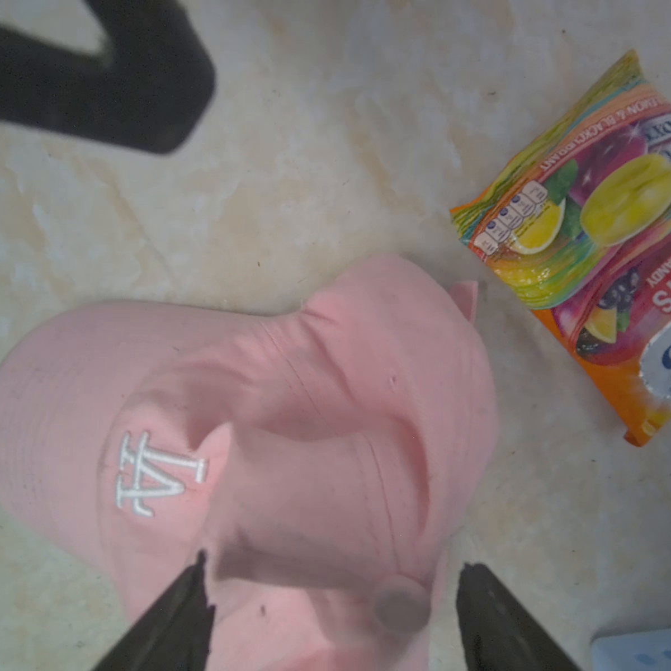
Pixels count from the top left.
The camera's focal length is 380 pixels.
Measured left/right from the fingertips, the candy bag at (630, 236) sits 5.6 in to the right.
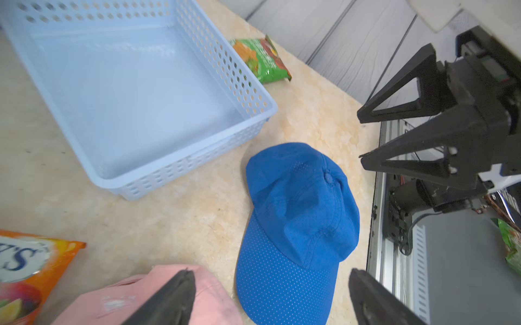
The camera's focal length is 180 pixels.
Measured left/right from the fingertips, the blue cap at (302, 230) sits 1.9 in to the right.
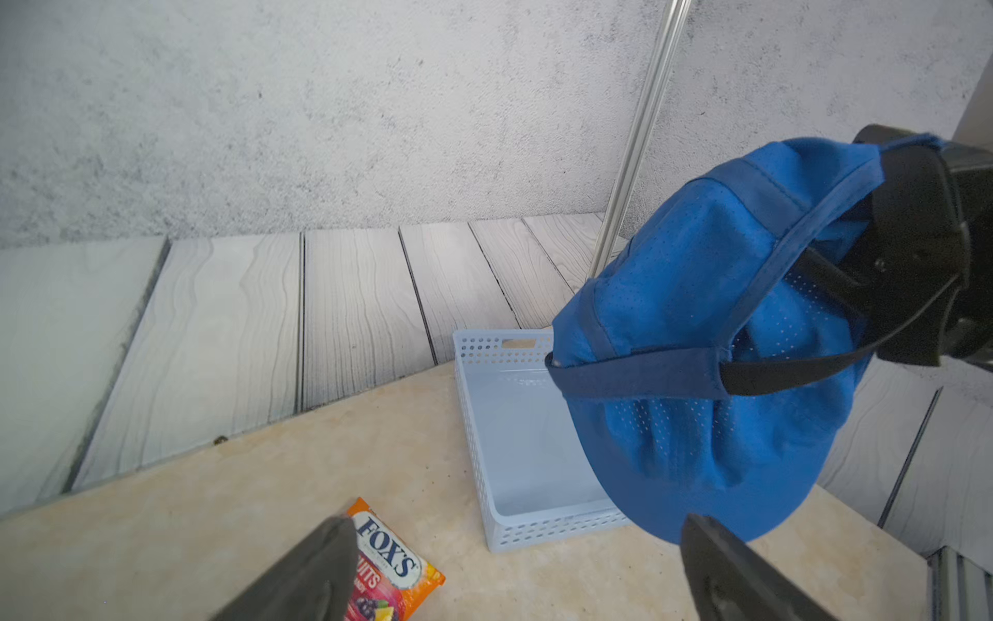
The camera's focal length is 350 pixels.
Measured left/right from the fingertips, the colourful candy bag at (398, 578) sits 4.2 in to the left.
